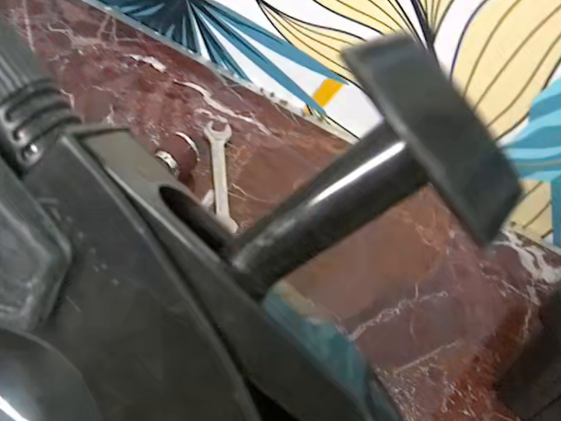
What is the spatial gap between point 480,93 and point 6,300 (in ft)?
1.795

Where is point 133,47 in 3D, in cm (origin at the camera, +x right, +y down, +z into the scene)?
(-18.2, -18.6, 67.3)

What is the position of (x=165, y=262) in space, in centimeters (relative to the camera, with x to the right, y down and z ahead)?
(-2.0, 0.8, 9.2)

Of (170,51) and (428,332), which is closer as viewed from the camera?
(428,332)

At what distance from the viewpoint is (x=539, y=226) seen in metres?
0.609

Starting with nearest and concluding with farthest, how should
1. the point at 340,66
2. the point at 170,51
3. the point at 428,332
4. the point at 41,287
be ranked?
the point at 41,287, the point at 428,332, the point at 340,66, the point at 170,51

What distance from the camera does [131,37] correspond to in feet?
2.250

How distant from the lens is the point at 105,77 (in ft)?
2.062

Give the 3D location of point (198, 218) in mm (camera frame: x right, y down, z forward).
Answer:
(-16, 2, 104)

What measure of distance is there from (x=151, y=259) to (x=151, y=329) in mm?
12

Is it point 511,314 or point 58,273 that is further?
point 511,314

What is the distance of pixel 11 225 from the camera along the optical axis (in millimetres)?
84

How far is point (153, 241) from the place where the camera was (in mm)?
92

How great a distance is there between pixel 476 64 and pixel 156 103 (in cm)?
31.0

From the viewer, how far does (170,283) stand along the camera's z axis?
0.303 feet

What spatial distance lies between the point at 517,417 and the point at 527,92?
25.9cm

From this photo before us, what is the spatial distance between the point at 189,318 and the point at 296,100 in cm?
59.7

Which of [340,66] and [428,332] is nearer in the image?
[428,332]

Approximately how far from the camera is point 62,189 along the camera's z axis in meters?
0.090

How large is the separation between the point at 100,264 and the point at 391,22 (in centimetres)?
53.4

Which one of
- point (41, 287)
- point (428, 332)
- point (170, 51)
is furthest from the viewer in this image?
point (170, 51)

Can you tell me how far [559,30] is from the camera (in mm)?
522

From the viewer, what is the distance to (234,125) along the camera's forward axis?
2.012 feet
